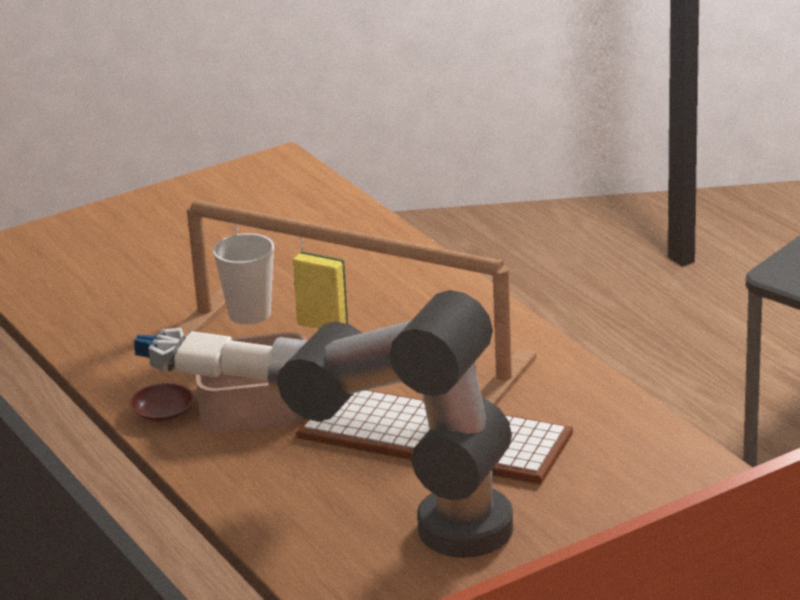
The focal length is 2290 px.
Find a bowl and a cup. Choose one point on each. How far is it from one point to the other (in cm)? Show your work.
Bowl: pixel (162, 401), depth ≈ 325.8 cm
Cup: pixel (246, 276), depth ≈ 330.2 cm
Gap in the image plane ≈ 21.3 cm
Depth gap = 330.2 − 325.8 = 4.4 cm
Distance = √(gap in the image plane² + depth gap²) = √(21.3² + 4.4²) = 21.7 cm
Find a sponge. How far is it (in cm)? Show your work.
Position in the image: (319, 290)
Edges: (295, 291), (345, 288)
Apparent size = √((345 − 295)² + (291 − 288)²) = 50 px
Actual size ≈ 7.6 cm
Distance = focal length × actual size ÷ apparent size = 2290 × 7.6 ÷ 50 = 348.1 cm
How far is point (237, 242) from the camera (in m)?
3.364
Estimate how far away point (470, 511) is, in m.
2.897
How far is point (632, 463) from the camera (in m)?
3.071
